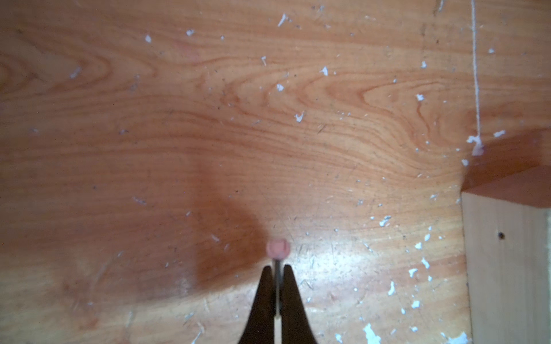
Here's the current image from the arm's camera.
<question>Looking at this photo, what's the depth of the spot at <132, 205>? Roughly is fine. Spell it out.</question>
<answer>ninety-two millimetres</answer>
<question>I'd like the distance from the camera to the spot at <371, 180>. Roughly is fine. Spell it out.</question>
<answer>one hundred eighteen millimetres</answer>
<question>What's the distance from my viewpoint to the spot at <368, 203>? Roughly is fine. Spell it out.</question>
<answer>one hundred eighteen millimetres</answer>
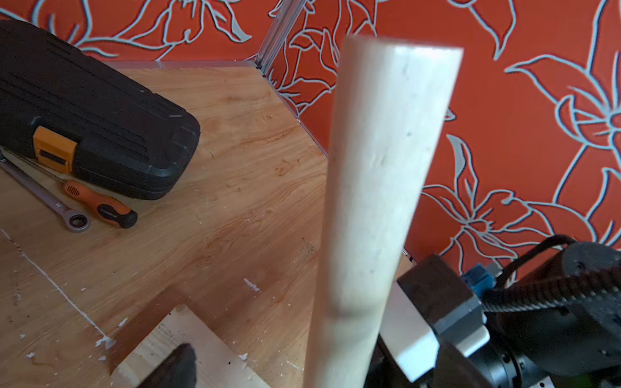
<question>Looking at this photo, what's the depth of the spot at <106, 9>? Roughly is fine. Spell it out.</question>
<answer>four hundred forty-six millimetres</answer>
<question>I'd like the distance from the camera to the spot at <186, 81>. Roughly is fine. Spell it out.</question>
<answer>five hundred seventy-seven millimetres</answer>
<question>What's the distance from my viewpoint to the spot at <40, 88>? Roughly is fine. Spell it out.</question>
<answer>three hundred twenty-eight millimetres</answer>
